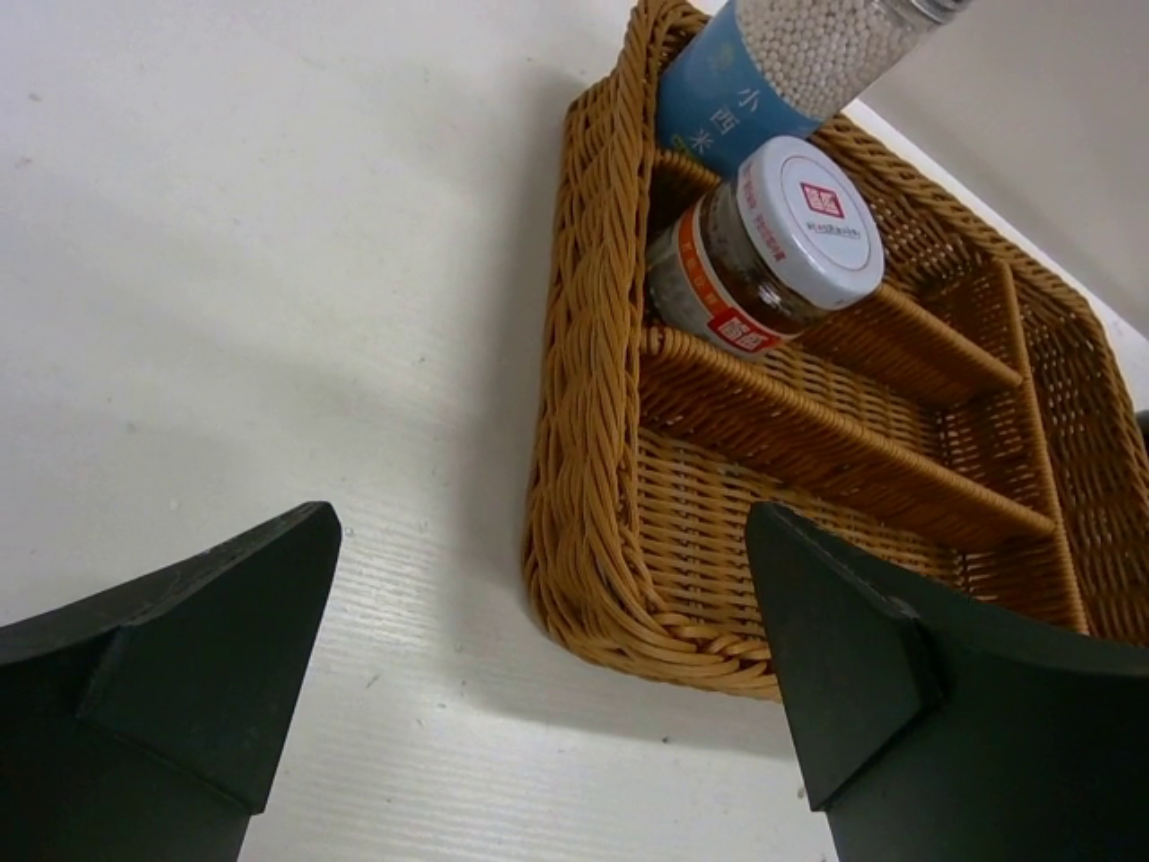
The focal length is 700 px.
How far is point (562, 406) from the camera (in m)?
0.250
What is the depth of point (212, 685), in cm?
10.0
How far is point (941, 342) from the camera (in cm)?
34.8
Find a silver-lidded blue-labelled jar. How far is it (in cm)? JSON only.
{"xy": [772, 67], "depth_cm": 24.7}
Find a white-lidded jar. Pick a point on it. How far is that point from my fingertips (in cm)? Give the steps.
Where the fingertips would meet: at (538, 519), depth ≈ 14.9 cm
White-lidded jar: at (776, 250), depth ≈ 21.9 cm
Ahead = object depth − fingertip depth = 21.9 − 14.9 = 7.0 cm
Right of the fingertips ≈ 7.2 cm
Down from the fingertips ≈ -7.6 cm
Distance = √(ahead² + right² + down²) = √(7.0² + 7.2² + (-7.6)²) = 12.6 cm
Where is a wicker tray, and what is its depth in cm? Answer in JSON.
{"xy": [815, 440], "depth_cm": 27.8}
